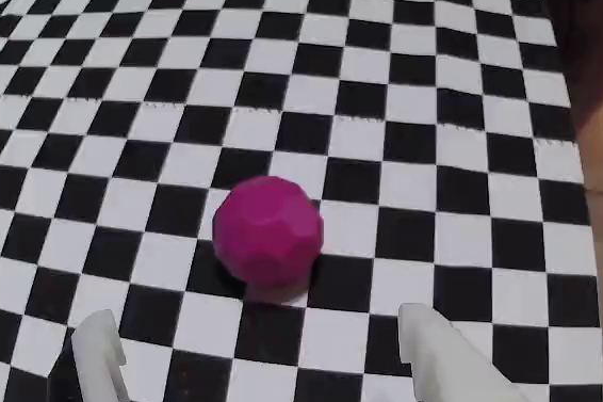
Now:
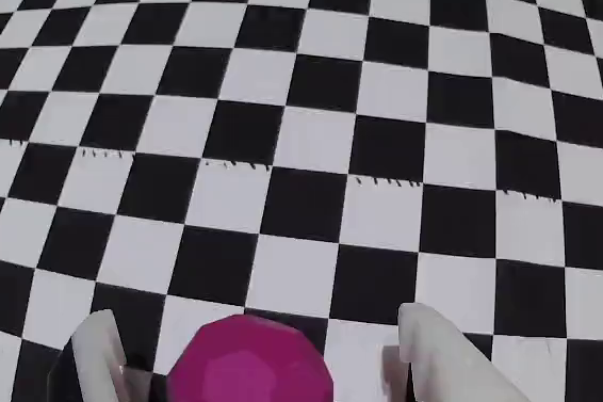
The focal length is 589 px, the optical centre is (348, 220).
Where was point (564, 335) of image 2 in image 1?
[488, 215]
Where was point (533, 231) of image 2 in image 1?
[463, 150]
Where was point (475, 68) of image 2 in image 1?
[424, 50]
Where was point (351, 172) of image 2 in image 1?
[336, 114]
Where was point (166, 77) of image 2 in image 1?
[206, 57]
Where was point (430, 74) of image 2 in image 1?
[392, 54]
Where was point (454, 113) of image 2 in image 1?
[407, 77]
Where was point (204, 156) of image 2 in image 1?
[235, 105]
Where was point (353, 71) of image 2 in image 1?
[337, 53]
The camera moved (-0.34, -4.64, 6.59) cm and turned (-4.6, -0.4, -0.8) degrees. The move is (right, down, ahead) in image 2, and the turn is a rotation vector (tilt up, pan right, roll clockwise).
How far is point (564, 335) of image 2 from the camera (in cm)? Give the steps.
Match in image 1: (488, 215)
Lens distortion: too large to triangulate
Depth by eye ≈ 13.6 cm
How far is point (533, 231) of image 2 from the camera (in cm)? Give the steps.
Match in image 1: (463, 150)
Lens distortion: too large to triangulate
Depth by eye ≈ 14.8 cm
